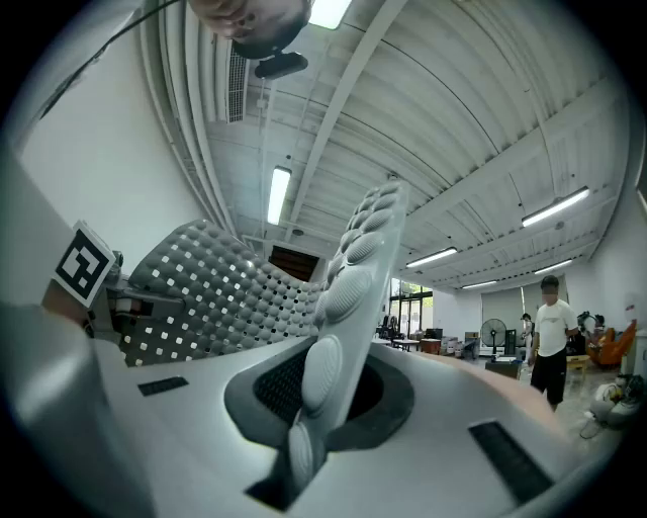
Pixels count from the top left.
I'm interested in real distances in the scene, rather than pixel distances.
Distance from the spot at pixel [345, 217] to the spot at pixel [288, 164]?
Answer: 1.3 m
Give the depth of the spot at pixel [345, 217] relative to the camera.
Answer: 2.6 m
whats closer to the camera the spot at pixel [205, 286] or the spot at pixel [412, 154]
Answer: the spot at pixel [205, 286]
